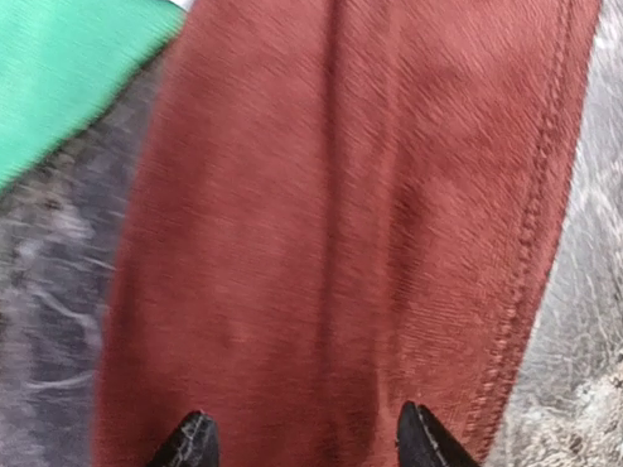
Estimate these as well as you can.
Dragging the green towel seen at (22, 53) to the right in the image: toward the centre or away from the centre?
toward the centre
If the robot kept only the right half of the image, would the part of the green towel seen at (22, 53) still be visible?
no
